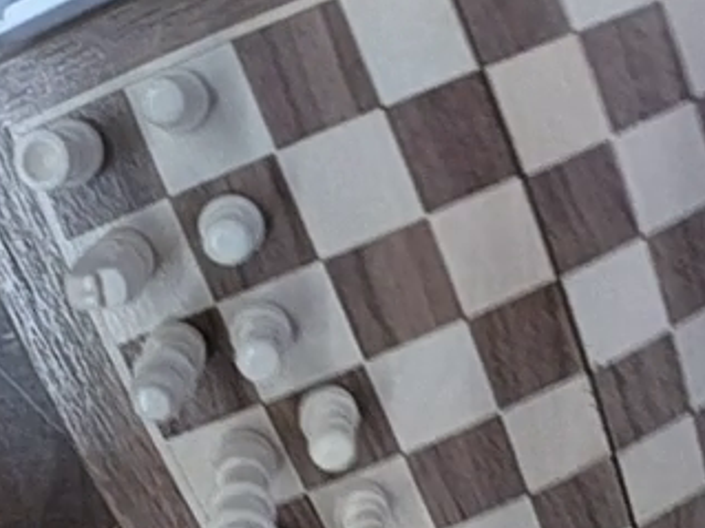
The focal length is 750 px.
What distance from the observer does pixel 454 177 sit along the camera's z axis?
0.194m

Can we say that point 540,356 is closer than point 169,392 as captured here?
No

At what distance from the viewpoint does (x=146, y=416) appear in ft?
0.617

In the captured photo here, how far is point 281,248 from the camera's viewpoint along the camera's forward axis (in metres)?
0.193

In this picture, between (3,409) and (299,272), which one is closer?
(299,272)

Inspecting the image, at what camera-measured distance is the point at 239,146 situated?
187mm

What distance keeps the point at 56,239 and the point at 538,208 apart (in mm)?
129

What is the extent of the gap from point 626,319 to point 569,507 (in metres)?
0.061

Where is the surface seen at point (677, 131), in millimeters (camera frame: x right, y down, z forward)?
(93, -37, 200)

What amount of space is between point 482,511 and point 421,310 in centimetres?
6.7

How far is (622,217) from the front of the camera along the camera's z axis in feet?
0.664

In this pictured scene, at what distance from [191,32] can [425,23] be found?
0.060 meters

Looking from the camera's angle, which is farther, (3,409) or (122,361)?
(3,409)

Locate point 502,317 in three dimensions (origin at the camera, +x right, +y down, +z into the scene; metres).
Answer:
(0.041, 0.015, 0.204)

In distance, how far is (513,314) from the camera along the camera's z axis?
8.02 inches

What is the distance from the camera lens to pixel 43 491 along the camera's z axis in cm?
22.5

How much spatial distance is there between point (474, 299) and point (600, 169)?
5.0cm

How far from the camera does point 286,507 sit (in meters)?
0.209

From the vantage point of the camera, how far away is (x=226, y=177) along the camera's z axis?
18.8 centimetres

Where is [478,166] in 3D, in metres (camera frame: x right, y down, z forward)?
(0.033, -0.025, 0.194)
